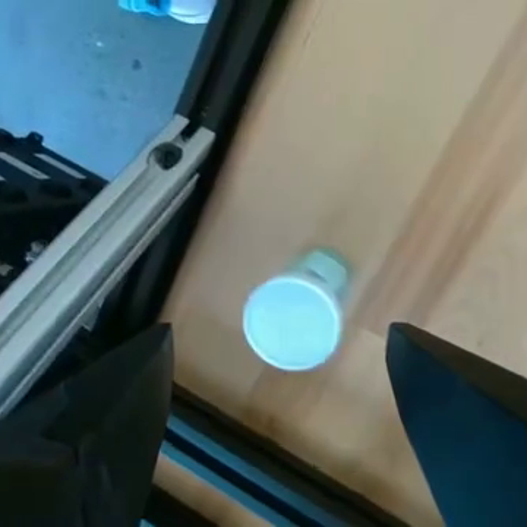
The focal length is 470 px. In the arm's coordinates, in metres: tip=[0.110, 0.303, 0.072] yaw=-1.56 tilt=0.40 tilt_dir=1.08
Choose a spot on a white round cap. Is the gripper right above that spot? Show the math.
White round cap: pixel (293, 319)
Going straight down, the gripper lands at: (308, 317)
Error right in the image ≈ -0.005 m
Error up in the image ≈ -0.002 m
Image right, in the arm's axes = (cos(yaw), sin(yaw)) = (cos(-1.56), sin(-1.56)) = (0.011, -1.000)
Image up, in the arm's axes = (-sin(yaw), cos(yaw)) = (1.000, 0.011)
Move = error right * image right + error up * image up = -0.005 * (0.011, -1.000) + (-0.002) * (1.000, 0.011) = (-0.002, 0.005) m
Goal = tip + move = (0.110, 0.303) + (-0.002, 0.005) = (0.108, 0.308) m
Distance to move = sqrt((-0.002)^2 + 0.005^2) = 0.005 m
Lined up (within 0.02 m)? 0.005 < 0.02, so yes
